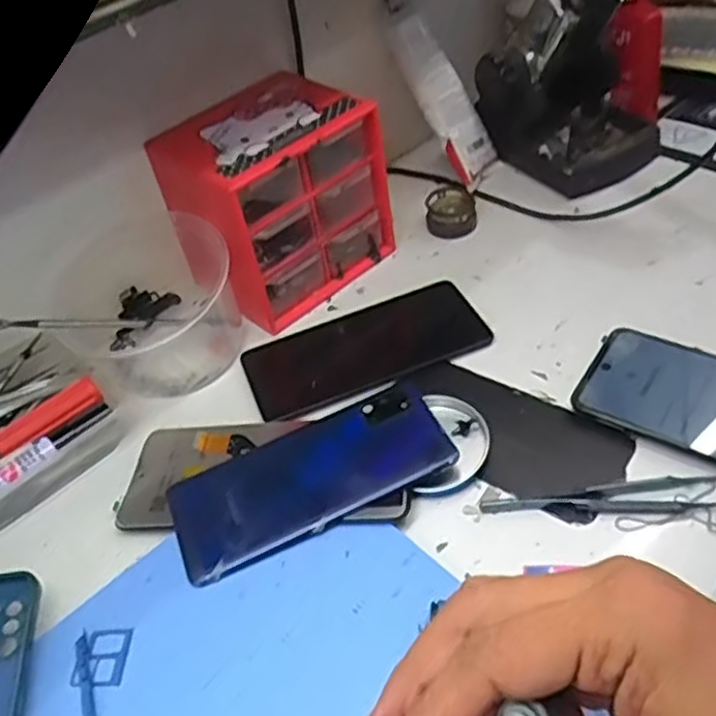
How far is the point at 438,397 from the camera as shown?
43.5cm

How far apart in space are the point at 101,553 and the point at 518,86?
1.506ft

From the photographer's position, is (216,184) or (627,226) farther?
(627,226)

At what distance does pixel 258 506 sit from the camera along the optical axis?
1.304 feet

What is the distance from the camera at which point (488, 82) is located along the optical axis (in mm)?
586

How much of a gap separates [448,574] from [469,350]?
164 mm

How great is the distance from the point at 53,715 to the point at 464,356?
29.9 centimetres

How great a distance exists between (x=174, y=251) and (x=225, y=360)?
0.340 feet

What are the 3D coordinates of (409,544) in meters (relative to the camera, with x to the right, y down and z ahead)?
(0.026, 0.095, 0.374)

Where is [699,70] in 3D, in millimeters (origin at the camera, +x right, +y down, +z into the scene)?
(317, -266, 680)

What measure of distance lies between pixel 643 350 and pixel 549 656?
0.912ft

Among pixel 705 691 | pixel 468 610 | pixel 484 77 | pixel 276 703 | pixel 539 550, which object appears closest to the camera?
pixel 705 691

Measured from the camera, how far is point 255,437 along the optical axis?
1.452ft

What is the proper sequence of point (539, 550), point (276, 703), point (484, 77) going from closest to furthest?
point (276, 703) < point (539, 550) < point (484, 77)

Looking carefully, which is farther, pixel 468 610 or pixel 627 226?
pixel 627 226

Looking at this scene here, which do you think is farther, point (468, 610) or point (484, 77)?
point (484, 77)

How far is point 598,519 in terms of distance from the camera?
378 mm

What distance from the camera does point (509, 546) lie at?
1.230 feet

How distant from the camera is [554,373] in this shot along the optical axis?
1.495 ft

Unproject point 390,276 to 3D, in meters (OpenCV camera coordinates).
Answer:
(0.024, -0.061, 0.547)

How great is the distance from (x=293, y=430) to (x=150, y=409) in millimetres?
102

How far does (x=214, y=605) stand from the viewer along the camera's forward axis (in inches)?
14.37

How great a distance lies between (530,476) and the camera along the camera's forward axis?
40.6 cm
